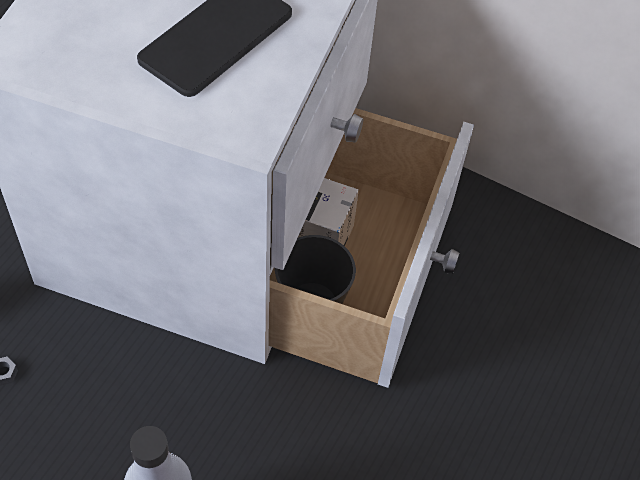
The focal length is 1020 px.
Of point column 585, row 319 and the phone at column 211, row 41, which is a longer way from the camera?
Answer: point column 585, row 319
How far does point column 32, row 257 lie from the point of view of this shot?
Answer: 44.1in
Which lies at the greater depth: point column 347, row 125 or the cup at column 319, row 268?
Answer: the cup at column 319, row 268
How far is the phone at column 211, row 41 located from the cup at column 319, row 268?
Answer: 13.2in
